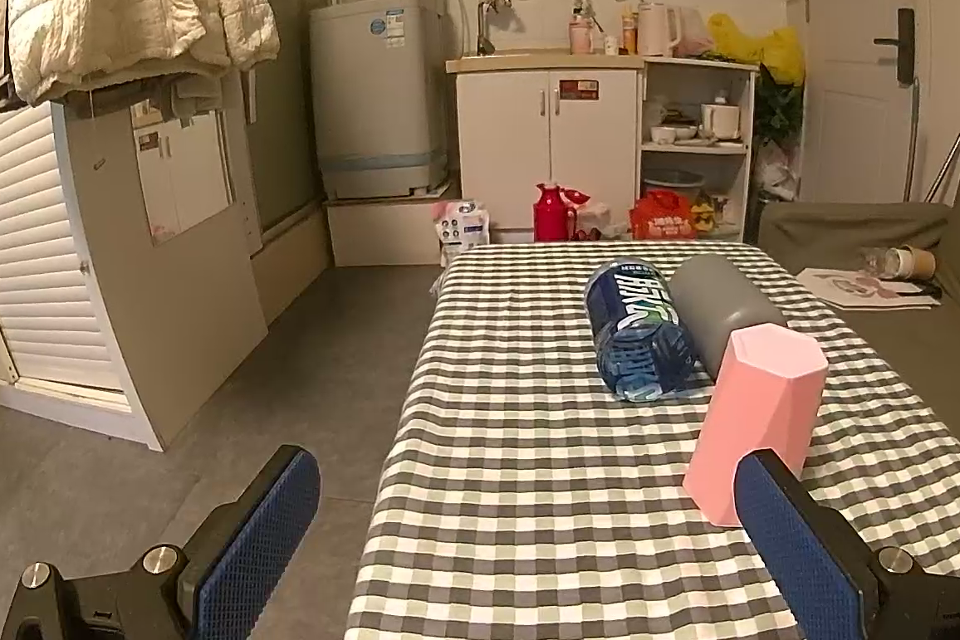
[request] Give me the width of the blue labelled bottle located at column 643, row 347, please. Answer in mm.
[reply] 57 millimeters
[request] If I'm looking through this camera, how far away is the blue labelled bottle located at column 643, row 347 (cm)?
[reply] 32.7 centimeters
